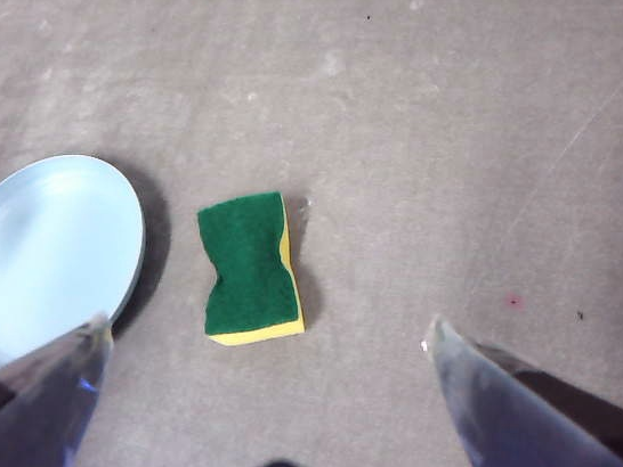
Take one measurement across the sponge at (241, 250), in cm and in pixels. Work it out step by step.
Actual span ≈ 10.3 cm
Edge pixels: (233, 199), (257, 341)
Apparent span = √((257 - 233)² + (341 - 199)²) = 144 px
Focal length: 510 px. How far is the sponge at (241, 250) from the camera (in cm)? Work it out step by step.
Distance from the camera = focal length × actual span / apparent span = 510 × 10.3 / 144 = 36.5 cm
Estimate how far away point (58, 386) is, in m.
0.102
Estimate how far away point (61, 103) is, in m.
0.537
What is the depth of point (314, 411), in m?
0.336
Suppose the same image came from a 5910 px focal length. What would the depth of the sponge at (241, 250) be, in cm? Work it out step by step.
Distance from the camera = focal length × actual span / apparent span = 5910 × 10.3 / 144 = 422.7 cm
